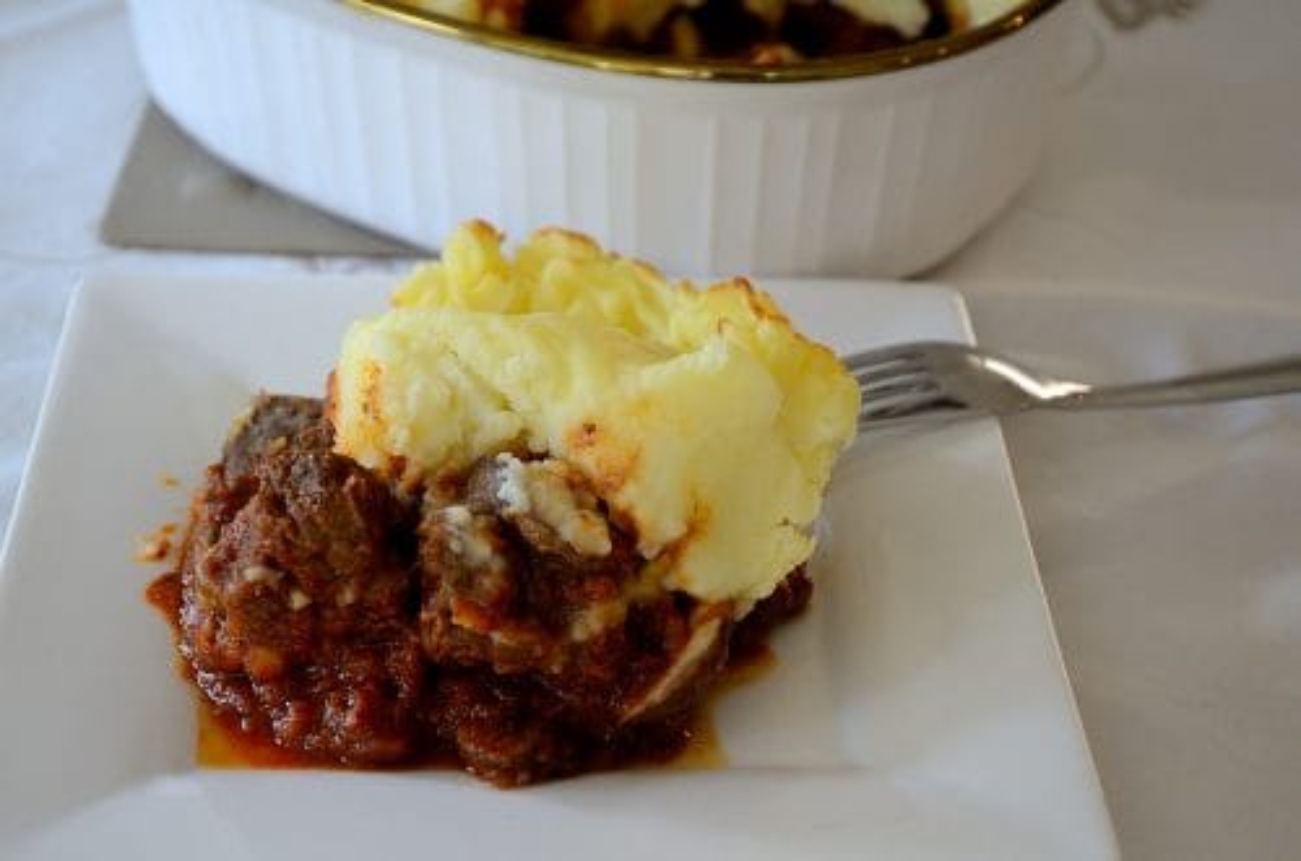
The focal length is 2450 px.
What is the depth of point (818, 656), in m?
0.49
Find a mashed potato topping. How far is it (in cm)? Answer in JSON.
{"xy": [607, 401], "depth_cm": 45.6}
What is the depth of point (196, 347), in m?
0.53
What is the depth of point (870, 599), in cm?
49.3
